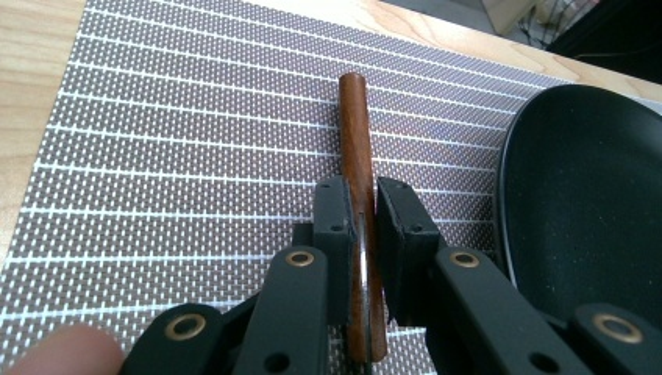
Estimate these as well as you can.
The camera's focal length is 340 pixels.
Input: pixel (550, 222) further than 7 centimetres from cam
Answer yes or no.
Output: Yes.
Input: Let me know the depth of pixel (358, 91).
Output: Roughly 11.8 centimetres.
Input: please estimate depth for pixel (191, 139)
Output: Roughly 11.3 centimetres.
